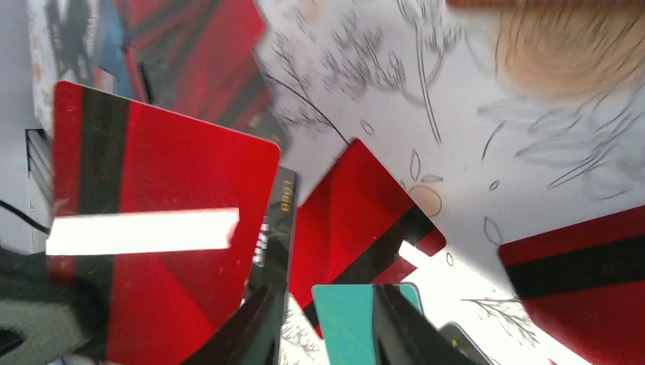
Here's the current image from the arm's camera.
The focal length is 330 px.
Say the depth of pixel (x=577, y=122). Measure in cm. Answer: approx. 8.5 cm
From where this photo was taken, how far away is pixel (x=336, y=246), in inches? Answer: approx. 5.6 in
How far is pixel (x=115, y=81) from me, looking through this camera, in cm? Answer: approx. 27.3 cm
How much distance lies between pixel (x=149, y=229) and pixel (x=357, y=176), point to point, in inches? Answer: approx. 3.0 in
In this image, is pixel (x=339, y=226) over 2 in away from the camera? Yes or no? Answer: yes
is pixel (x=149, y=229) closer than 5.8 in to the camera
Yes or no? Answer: yes
